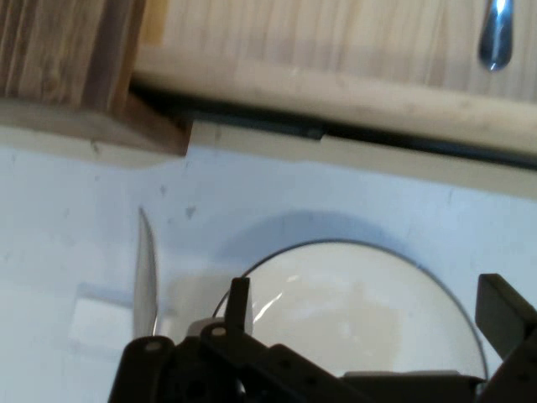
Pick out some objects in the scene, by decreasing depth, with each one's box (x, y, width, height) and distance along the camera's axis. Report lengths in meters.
silver knife: [133, 208, 25, 130], 0.377 m
white plate: [248, 242, 238, 136], 0.357 m
light wooden board: [135, 0, 402, 154], 0.344 m

